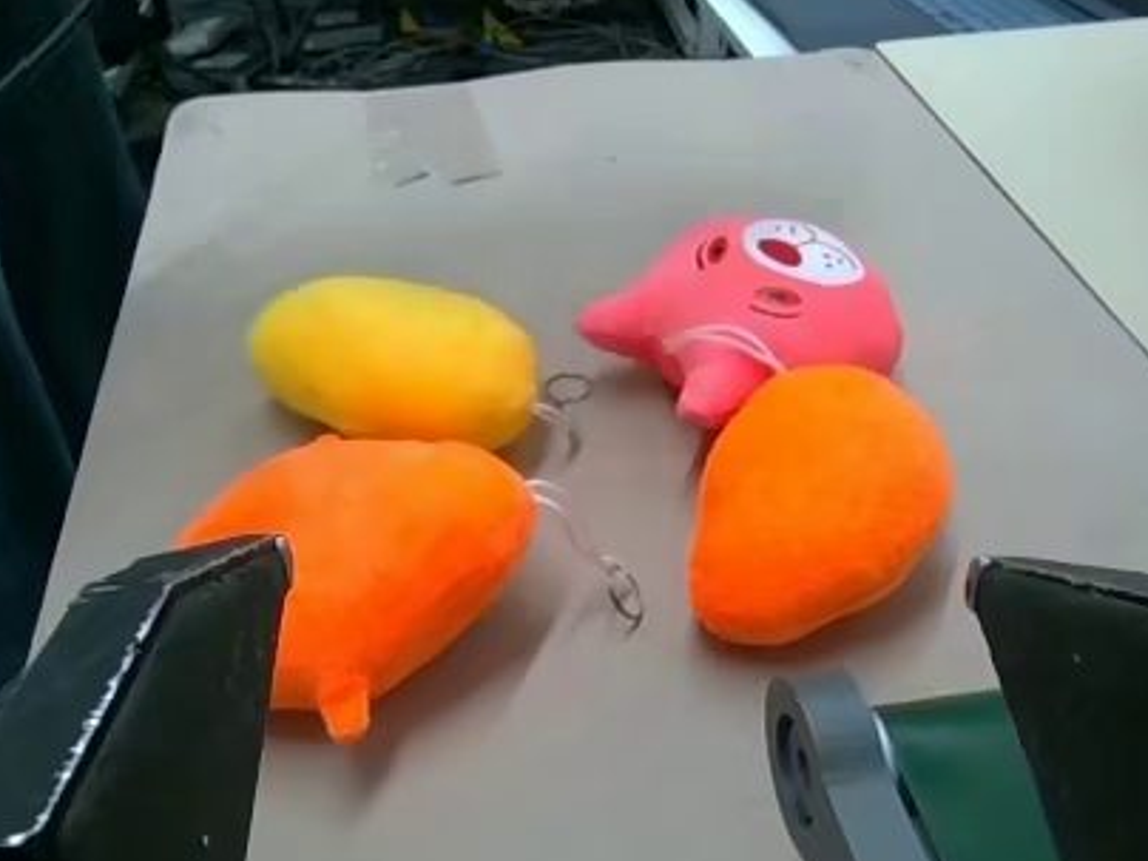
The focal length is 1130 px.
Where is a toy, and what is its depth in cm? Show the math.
Position in the image: (745, 302)
Edge pixels: (617, 354), (877, 273)
Span in the image = √((877 - 617)² + (354 - 273)²) = 272 px
Physical span ≈ 9.2 cm
Distance = focal length · physical span / span in the image = 1130 · 9.2 / 272 = 38.2 cm
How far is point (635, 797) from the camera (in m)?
0.277
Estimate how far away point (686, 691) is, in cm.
30.0
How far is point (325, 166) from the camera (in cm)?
54.9
